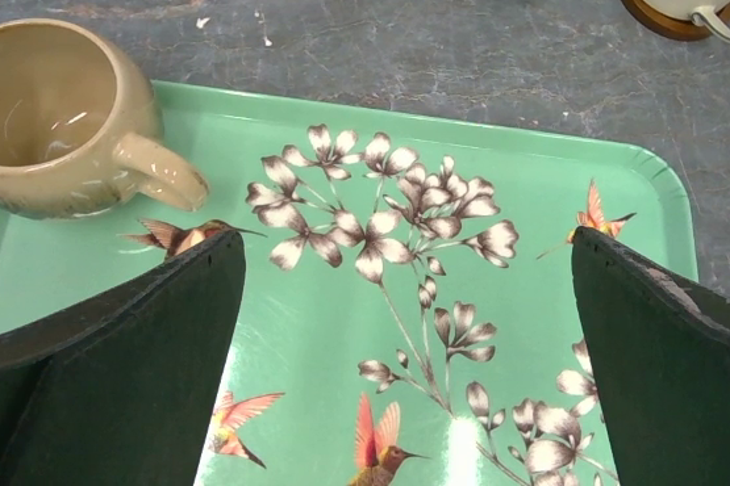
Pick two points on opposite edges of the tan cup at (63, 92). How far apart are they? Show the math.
Real size ≈ 10.1 cm
Edges: (59, 21), (70, 217)
Size in pixels = √((70 - 59)² + (217 - 21)²) = 196 px
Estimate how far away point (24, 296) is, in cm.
31.9
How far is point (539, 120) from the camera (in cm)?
42.2
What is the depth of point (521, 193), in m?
0.395
